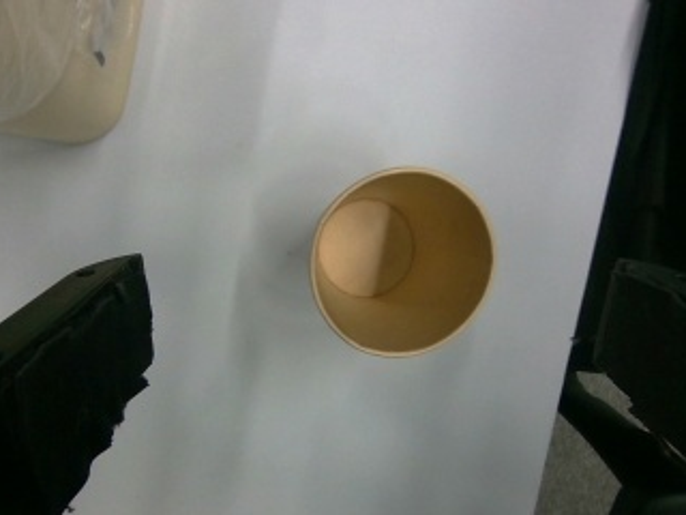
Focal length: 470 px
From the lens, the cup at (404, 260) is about 258 mm away.
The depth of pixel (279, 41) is 242 mm.
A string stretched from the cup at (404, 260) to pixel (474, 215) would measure 77 mm.
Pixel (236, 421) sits 258 mm from the camera.
